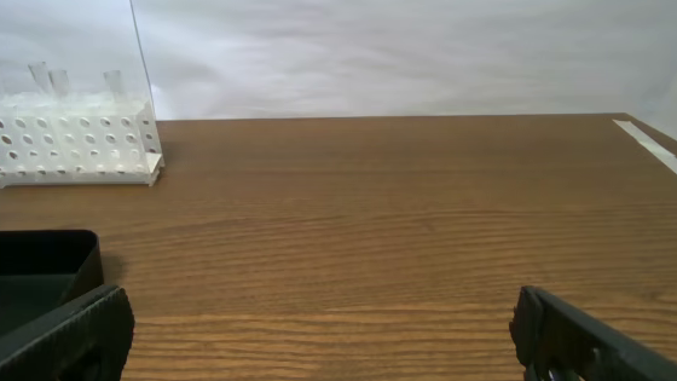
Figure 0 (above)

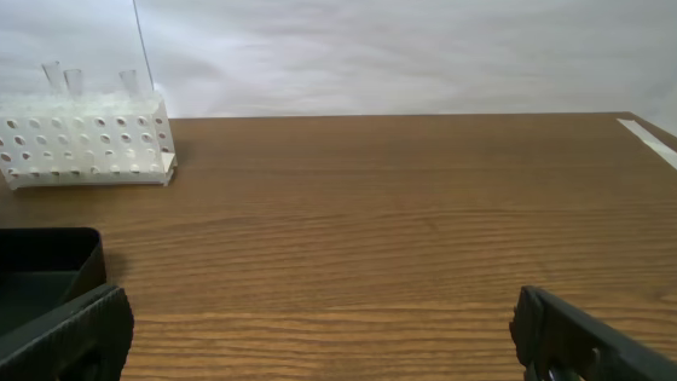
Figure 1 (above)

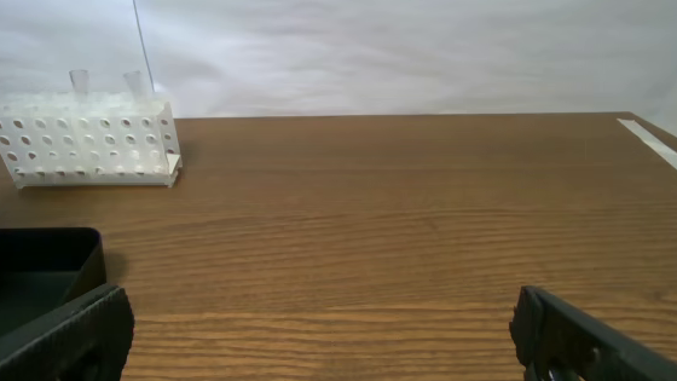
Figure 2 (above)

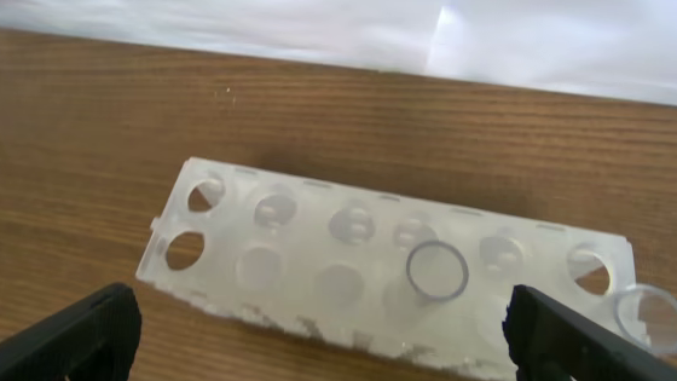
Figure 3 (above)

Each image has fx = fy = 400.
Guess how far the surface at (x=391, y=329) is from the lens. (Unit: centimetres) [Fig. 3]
I'd estimate 14.8 centimeters.
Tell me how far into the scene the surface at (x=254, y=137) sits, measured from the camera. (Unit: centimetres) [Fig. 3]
Estimated at 28.6 centimeters.
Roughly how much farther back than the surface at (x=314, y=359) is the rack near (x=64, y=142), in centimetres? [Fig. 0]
About 13.6 centimeters further away.
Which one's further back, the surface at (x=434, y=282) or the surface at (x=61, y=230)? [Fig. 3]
I'd go with the surface at (x=61, y=230).
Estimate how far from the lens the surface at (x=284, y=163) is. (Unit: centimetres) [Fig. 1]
Maybe 49.7 centimeters.
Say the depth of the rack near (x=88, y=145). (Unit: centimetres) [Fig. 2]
It's roughly 41.4 centimeters from the lens.
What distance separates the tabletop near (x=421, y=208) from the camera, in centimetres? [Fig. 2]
Close to 42.6 centimeters.
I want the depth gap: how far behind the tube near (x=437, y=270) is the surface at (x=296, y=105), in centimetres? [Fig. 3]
14.9 centimeters, approximately.
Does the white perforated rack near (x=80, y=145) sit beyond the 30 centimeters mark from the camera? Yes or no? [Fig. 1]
Yes.
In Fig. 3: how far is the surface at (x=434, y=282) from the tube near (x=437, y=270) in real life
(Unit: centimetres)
I get 0.5 centimeters.
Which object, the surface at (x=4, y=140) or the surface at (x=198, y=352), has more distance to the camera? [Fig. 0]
The surface at (x=4, y=140), it's more distant.
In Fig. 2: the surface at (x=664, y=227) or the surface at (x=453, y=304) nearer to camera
That's the surface at (x=453, y=304).
